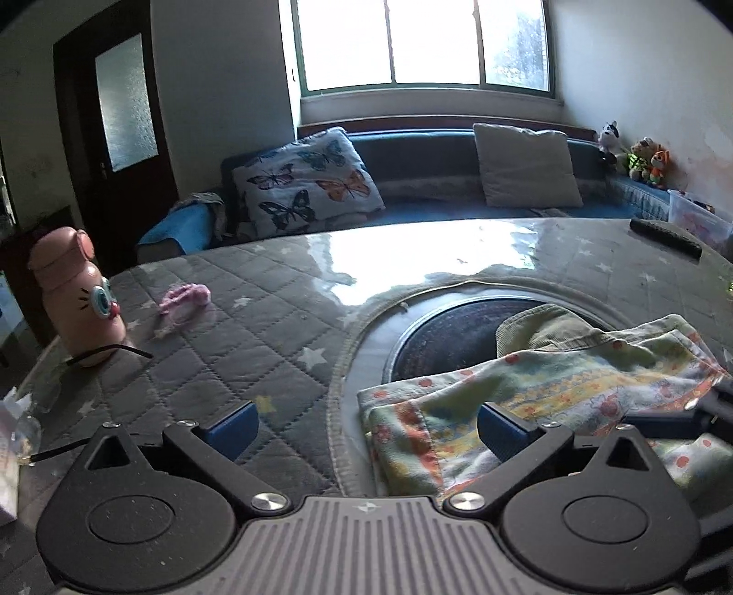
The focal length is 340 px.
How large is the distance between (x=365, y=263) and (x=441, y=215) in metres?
1.185

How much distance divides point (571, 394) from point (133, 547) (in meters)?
0.230

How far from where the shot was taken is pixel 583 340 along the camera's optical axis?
0.765 ft

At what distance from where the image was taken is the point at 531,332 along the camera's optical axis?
26.0 centimetres

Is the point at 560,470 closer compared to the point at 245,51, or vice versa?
the point at 560,470

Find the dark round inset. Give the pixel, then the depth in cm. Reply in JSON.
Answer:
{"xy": [449, 329], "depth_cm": 29.7}

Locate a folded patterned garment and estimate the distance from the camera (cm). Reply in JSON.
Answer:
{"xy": [541, 403], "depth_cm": 18.8}

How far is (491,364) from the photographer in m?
0.219

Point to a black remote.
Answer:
(664, 236)

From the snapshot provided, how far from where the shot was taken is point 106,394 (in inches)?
9.89

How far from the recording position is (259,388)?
25.3 centimetres

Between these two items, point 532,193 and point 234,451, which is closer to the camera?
point 234,451

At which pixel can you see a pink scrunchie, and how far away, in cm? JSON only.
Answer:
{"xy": [183, 297], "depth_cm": 35.0}

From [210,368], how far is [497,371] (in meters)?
0.233

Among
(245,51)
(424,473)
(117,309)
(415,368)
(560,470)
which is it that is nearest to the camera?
(560,470)

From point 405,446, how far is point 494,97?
2723 mm

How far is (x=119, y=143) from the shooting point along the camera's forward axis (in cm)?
169.5

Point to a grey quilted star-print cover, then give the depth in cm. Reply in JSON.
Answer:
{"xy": [257, 329], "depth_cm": 31.8}

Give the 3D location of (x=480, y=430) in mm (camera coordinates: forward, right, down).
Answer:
(126, 44, 43)

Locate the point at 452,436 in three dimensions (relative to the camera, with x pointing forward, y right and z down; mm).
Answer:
(191, 50, 68)

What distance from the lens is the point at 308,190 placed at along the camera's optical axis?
4.616 feet

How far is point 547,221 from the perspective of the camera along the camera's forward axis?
50.2cm
